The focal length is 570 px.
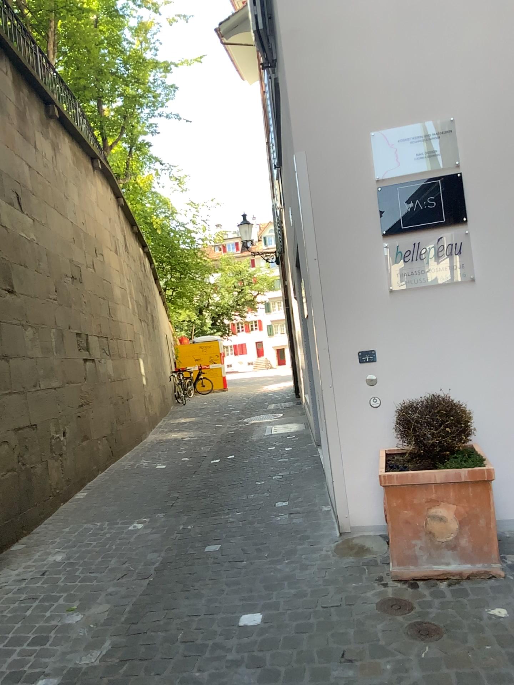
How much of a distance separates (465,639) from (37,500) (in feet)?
12.0

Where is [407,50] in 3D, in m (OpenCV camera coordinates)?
(0.93, -1.81, 3.55)

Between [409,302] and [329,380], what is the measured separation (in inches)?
27.8

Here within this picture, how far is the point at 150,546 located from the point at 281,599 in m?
1.36

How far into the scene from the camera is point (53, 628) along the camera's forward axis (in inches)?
114

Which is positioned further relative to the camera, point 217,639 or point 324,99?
point 324,99

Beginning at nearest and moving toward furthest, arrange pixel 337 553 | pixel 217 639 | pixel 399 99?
pixel 217 639 → pixel 337 553 → pixel 399 99

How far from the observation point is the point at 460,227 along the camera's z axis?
11.3 feet

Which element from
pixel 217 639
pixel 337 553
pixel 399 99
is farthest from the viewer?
pixel 399 99

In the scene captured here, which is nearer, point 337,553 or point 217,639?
point 217,639

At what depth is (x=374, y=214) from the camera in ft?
11.7

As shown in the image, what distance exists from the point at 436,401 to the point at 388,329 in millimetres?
676

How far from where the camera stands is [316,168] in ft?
12.0

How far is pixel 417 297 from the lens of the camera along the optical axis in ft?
11.6

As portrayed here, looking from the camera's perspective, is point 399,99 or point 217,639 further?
point 399,99

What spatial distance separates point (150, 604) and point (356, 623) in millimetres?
1123

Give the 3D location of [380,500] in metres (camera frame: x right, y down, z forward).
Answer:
(0.75, 0.99, 3.50)

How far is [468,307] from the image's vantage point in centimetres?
345

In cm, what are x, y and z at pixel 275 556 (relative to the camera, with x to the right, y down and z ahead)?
(11, 130, 341)

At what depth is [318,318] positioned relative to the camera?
372 cm

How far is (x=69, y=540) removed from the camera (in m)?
4.24

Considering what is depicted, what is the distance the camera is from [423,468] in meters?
3.04

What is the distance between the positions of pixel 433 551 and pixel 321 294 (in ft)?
5.39
